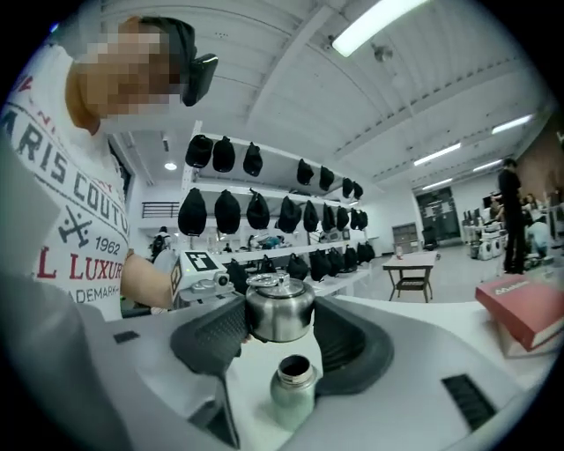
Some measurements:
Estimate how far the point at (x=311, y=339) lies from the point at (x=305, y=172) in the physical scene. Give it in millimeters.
1127mm

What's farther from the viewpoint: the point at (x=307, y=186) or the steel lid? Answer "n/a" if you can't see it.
the point at (x=307, y=186)

